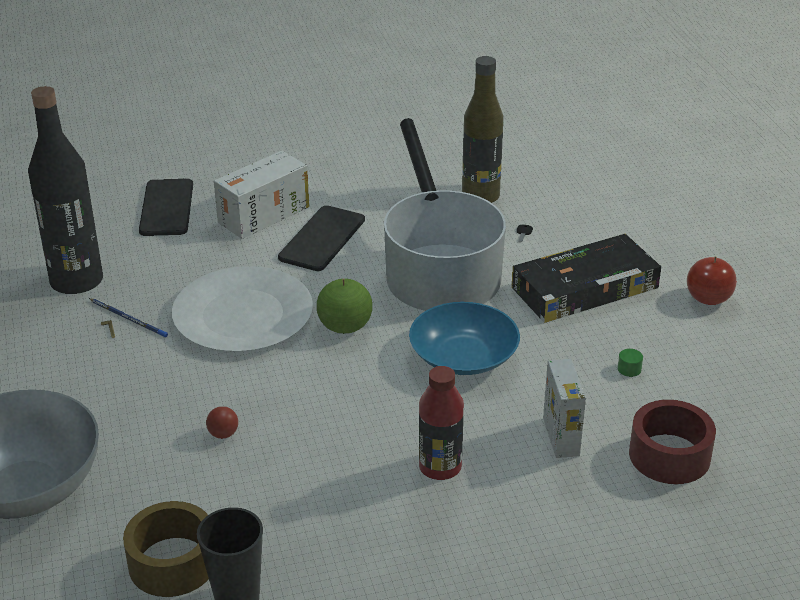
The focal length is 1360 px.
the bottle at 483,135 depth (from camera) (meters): 2.04
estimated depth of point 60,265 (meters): 1.90
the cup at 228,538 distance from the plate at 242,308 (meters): 0.50
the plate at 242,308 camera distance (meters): 1.89
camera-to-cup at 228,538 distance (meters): 1.46
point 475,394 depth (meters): 1.75
